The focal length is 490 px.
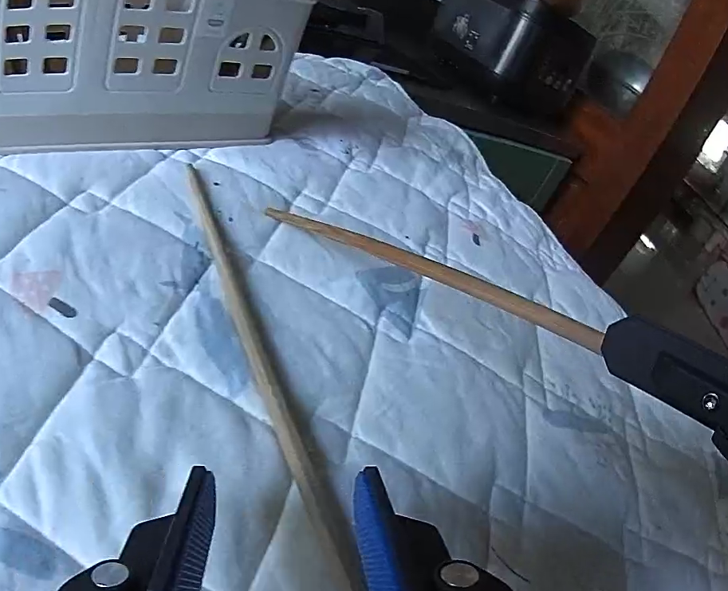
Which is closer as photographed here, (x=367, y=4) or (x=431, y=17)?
(x=367, y=4)

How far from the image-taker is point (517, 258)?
1.087 ft

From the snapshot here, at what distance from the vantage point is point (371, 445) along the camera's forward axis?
0.172 metres

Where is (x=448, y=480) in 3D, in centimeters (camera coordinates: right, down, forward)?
(3.4, 6.9, 17.5)

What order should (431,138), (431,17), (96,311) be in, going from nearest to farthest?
(96,311) < (431,138) < (431,17)

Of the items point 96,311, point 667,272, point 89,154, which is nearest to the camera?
point 96,311

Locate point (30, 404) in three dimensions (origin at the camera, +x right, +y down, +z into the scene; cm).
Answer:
(-10.5, 3.2, 12.7)

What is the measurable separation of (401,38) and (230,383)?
1.040 meters

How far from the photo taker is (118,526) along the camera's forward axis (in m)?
0.114

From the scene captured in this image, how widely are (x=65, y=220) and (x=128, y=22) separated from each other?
0.110 metres

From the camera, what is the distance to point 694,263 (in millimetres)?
3743

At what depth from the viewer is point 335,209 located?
0.283 meters

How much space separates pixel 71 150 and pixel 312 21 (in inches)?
25.12

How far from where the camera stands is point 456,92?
78.5 centimetres

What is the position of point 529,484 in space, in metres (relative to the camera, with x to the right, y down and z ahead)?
(0.073, 0.077, 0.190)

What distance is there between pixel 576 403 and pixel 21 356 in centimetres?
25.8

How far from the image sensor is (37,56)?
7.51 inches

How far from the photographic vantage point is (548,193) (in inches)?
39.48

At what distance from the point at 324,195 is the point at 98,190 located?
0.130m

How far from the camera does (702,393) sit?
0.111m

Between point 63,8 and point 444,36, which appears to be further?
point 444,36

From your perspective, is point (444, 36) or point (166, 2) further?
point (444, 36)

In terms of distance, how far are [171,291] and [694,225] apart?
5059 mm
